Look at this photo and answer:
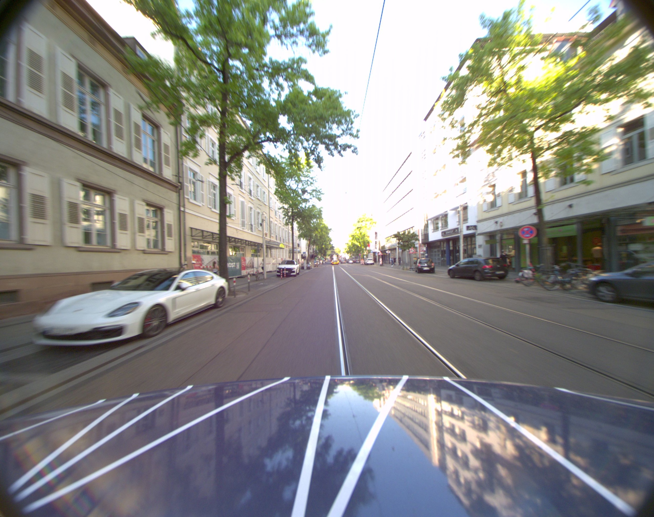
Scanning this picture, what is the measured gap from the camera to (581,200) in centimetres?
1247

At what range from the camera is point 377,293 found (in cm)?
1061

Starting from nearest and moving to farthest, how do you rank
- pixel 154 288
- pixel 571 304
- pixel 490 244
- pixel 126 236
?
pixel 154 288 < pixel 571 304 < pixel 126 236 < pixel 490 244

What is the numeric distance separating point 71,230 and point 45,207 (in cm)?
99

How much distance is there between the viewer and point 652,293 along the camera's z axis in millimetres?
6118

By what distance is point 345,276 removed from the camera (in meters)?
22.0

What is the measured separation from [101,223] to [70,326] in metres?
7.91

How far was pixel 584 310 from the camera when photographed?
22.3ft

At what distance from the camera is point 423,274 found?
883 inches

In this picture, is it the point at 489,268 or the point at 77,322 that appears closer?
the point at 77,322

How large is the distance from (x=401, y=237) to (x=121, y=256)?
26429 mm

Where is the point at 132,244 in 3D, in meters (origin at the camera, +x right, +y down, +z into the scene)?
(-9.12, -0.76, 10.69)

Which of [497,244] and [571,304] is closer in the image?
[571,304]

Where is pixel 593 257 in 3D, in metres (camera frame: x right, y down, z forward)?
(18.17, -0.21, 15.75)

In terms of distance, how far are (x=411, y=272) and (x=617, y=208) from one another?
15154 millimetres

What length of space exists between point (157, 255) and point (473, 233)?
25.3 metres

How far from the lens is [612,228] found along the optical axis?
1121 centimetres

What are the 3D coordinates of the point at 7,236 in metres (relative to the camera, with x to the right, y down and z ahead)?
(-9.47, -0.74, 6.78)

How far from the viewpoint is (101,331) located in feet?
13.9

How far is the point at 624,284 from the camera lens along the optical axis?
6.68 meters

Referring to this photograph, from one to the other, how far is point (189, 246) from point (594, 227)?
2467 cm

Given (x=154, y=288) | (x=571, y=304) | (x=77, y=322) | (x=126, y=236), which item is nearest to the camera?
(x=77, y=322)
